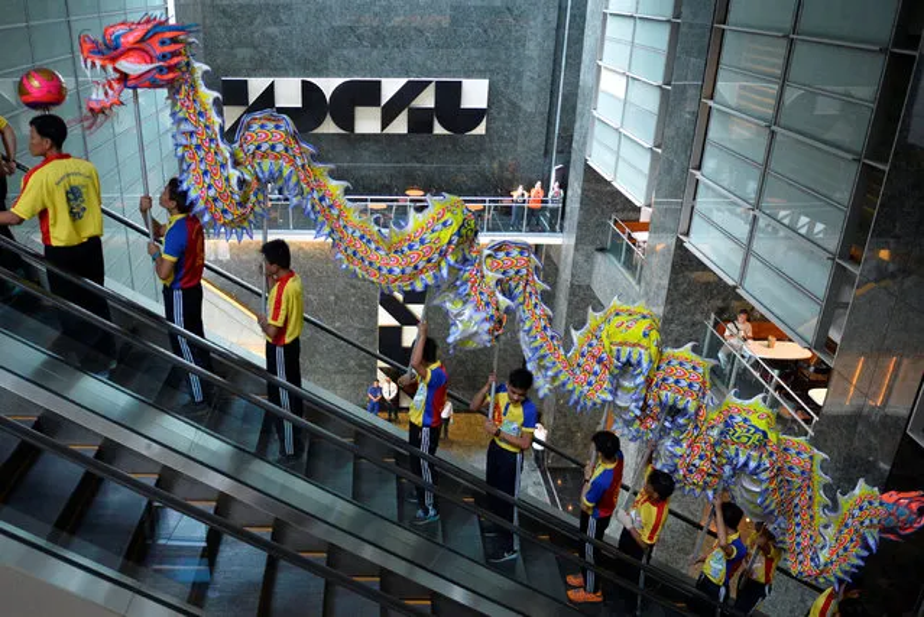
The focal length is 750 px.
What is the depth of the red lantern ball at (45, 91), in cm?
446.9
